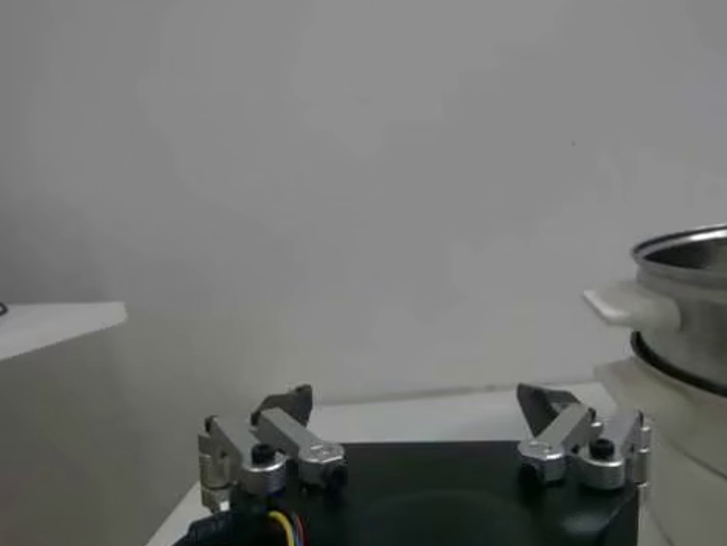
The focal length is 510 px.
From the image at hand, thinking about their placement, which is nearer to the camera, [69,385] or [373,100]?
[373,100]

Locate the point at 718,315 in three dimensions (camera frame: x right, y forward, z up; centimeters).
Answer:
(20.5, 28.1, -2.4)

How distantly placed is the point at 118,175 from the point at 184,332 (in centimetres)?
24.6

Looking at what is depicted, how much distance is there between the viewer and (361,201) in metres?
0.708

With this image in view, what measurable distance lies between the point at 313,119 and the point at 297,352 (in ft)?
1.093

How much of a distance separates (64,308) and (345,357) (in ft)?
1.186

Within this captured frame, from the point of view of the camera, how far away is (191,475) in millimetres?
829

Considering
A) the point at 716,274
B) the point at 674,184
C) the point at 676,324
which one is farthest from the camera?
the point at 674,184

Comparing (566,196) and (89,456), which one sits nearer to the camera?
(566,196)

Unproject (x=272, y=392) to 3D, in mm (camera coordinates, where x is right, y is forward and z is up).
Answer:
(-137, 780, -181)

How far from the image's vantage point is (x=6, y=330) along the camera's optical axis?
0.474 meters

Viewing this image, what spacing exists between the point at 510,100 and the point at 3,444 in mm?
960

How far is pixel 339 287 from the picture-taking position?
0.735 meters

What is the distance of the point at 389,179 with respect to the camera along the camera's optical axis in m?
0.697

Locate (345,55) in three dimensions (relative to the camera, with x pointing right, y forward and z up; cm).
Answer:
(-2.3, 67.5, 28.7)

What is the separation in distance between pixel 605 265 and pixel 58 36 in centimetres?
81.7

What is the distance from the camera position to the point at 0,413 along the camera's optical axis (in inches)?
33.75

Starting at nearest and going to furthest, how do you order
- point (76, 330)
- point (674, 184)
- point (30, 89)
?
point (76, 330) → point (674, 184) → point (30, 89)

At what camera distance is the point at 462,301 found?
0.713 metres

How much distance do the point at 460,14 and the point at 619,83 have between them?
0.725 ft

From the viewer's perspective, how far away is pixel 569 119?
65.0 centimetres

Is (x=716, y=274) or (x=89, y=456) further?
(x=89, y=456)

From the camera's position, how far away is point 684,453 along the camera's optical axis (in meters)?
0.329
